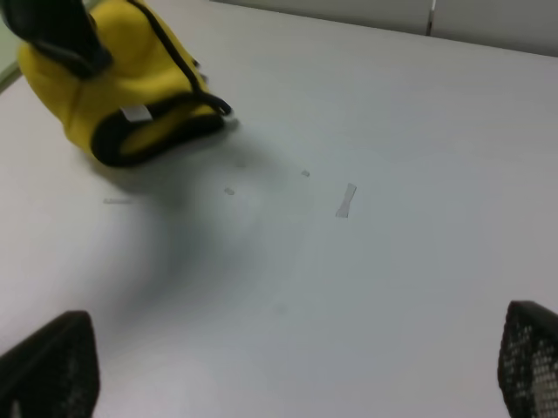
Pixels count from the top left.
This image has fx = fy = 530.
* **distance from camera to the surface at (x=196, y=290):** 45 cm.
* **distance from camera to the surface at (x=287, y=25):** 71 cm.
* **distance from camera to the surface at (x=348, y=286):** 44 cm.
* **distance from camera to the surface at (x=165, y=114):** 52 cm.
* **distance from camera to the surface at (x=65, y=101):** 47 cm.
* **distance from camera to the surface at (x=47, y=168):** 55 cm.
